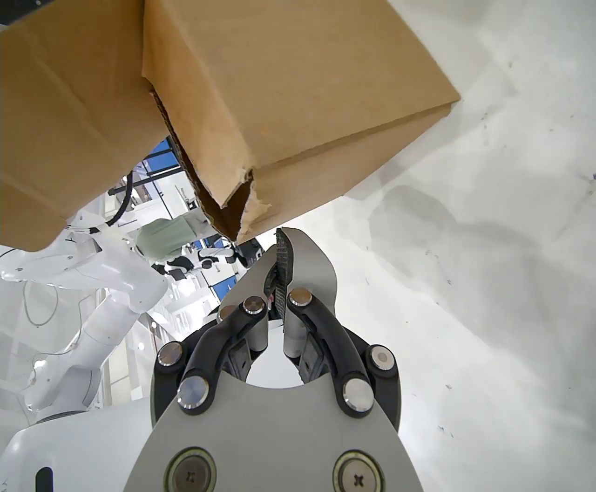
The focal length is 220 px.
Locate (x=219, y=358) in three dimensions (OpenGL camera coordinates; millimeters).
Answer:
(-18, -34, -68)

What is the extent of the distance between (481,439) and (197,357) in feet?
0.587

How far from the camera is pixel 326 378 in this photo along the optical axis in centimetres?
6.4

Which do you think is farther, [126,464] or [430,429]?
[126,464]

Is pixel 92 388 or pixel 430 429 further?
pixel 92 388

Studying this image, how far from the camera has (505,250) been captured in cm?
7.8

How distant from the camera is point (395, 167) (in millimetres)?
107

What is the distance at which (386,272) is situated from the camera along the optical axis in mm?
147

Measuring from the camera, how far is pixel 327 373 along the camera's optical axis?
0.214 ft

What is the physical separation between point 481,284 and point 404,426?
20.0cm

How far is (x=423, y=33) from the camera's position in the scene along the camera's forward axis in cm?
7.1

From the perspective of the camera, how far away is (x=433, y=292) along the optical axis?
0.118 meters

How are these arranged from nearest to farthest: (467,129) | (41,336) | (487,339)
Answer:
(467,129) < (487,339) < (41,336)

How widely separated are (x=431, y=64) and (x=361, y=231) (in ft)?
0.324

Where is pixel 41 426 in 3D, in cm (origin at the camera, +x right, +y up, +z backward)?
(-38.3, -28.9, -33.6)

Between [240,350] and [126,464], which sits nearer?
[240,350]

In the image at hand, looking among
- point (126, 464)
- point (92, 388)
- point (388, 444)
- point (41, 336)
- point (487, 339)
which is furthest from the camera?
point (41, 336)

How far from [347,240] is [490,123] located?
4.60 inches

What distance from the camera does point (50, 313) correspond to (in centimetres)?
373.7

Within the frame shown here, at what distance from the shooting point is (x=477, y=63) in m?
0.062

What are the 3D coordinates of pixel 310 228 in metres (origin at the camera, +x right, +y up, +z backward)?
(0.029, 0.016, -0.228)

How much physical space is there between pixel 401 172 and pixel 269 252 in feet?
0.259

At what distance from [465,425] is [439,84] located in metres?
0.191
